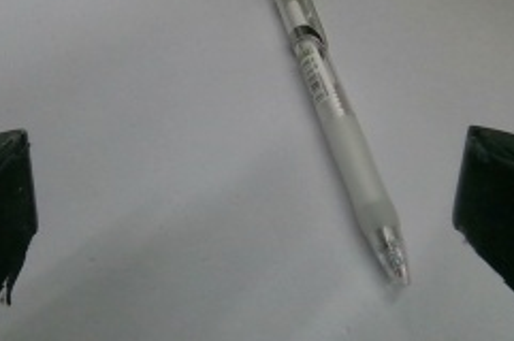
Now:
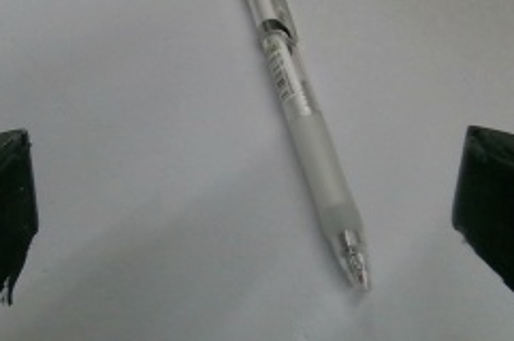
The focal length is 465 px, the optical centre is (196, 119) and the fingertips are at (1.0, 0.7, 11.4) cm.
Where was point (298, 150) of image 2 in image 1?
[333, 149]
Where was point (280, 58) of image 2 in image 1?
[313, 63]
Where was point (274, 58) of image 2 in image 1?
[307, 62]
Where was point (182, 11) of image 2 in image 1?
[214, 15]
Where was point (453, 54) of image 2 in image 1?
[474, 63]
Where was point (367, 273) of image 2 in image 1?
[406, 268]
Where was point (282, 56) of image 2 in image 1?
[315, 60]
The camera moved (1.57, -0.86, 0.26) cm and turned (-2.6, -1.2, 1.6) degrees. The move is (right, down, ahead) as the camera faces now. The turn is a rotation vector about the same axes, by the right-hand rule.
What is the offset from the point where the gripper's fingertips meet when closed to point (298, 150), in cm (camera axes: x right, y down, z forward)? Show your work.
In image 1: (333, 149)
Lens distortion: small
With the camera's turn undone = (333, 149) rotated by (2.6, 1.2, -1.6) degrees = (344, 124)
Parallax in x = 344 - 298 = 46 px
Pixels from centre = 344 - 196 = 148 px
Depth = (focal length * move right - pixels from centre * move ahead) / parallax = (465 * 1.57 - 148 * 0.26) / 46 = (730.05 - 38.48) / 46 = 691.57 / 46 = 15.0 cm
Right of the camera = (x - centre x) * depth / focal length = (298 - 196) * 15.0 / 465 = 3.3 cm
Down from the camera = (y - centre y) * depth / focal length = (150 - 119) * 15.0 / 465 = 1.0 cm
From the fingertips = (right, down, depth) - fingertips = (3.3, 1.0, 15.0) - (1.0, 0.7, 11.4) = (2.3, 0.3, 3.6) cm
Between the fingers? no
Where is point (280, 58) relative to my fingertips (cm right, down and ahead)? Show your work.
In image 1: (313, 63)
Lens distortion: small
With the camera's turn undone = (313, 63) rotated by (2.6, 1.2, -1.6) degrees = (322, 38)
Parallax in x = 322 - 280 = 42 px
Pixels from centre = 322 - 196 = 126 px
Depth = (focal length * move right - pixels from centre * move ahead) / parallax = (465 * 1.57 - 126 * 0.26) / 42 = (730.05 - 32.76) / 42 = 697.29 / 42 = 16.6 cm
Right of the camera = (x - centre x) * depth / focal length = (280 - 196) * 16.6 / 465 = 3.0 cm
Down from the camera = (y - centre y) * depth / focal length = (58 - 119) * 16.6 / 465 = -2.2 cm
From the fingertips = (right, down, depth) - fingertips = (3.0, -2.2, 16.6) - (1.0, 0.7, 11.4) = (2.0, -2.9, 5.2) cm
Between the fingers? no
